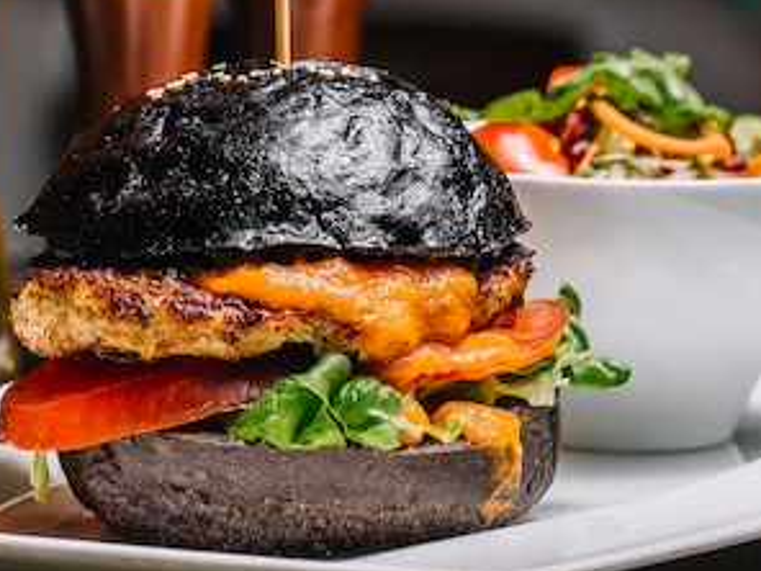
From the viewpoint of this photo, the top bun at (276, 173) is 82.5 cm away.
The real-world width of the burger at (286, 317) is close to 12.1 cm.
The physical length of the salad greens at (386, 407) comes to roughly 7.8 cm.
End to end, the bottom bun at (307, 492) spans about 9.4 cm.
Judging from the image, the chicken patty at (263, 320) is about 10.4 cm long.
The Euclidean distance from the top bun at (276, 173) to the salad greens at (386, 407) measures 5.3 cm.
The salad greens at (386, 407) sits 80.9 cm from the camera.
